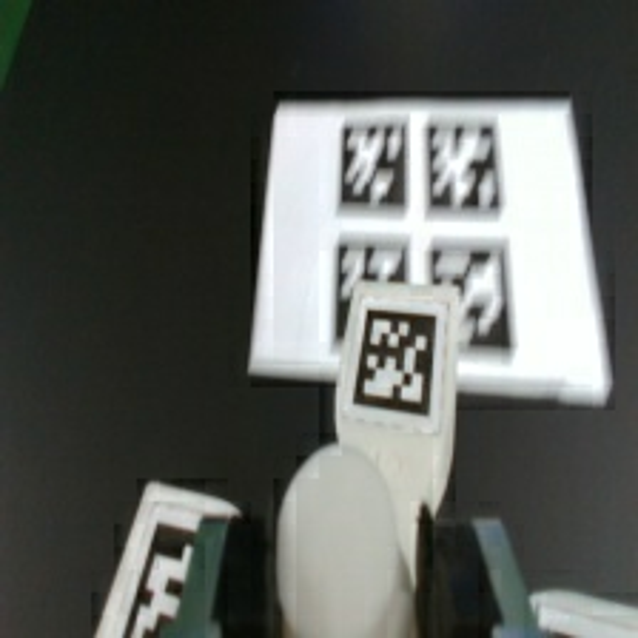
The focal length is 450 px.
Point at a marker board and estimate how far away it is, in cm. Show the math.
Position in the image: (428, 243)
Edge pixels: (263, 224), (589, 252)
Size in pixels = √((589 − 263)² + (252 − 224)²) = 327 px
True size ≈ 21.2 cm
Distance = focal length × true size ÷ size in pixels = 450 × 21.2 ÷ 327 = 29.2 cm
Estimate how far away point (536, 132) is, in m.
0.313
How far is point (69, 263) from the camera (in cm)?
32.7
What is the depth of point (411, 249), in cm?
29.7
